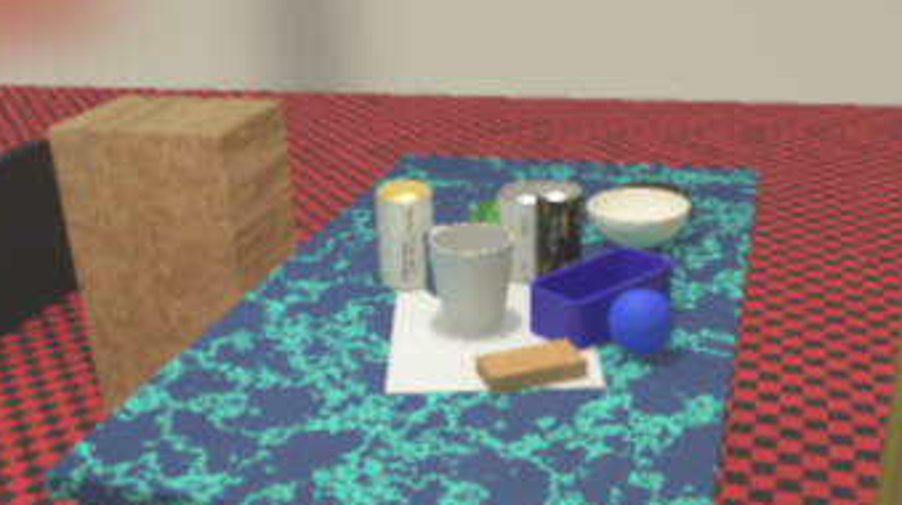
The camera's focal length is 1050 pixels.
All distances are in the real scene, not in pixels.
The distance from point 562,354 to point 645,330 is 0.09 meters.
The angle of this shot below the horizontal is 22°.
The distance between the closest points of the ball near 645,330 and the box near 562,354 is 0.04 meters.
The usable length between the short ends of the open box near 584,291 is 0.15 meters.
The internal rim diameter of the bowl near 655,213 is 0.12 meters.
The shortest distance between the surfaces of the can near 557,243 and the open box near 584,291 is 0.01 meters.
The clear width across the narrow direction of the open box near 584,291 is 0.07 meters.
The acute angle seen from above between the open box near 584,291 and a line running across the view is 40°.
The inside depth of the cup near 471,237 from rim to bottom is 0.10 meters.
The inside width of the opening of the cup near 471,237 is 0.09 meters.
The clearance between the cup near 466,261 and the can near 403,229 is 0.07 meters.
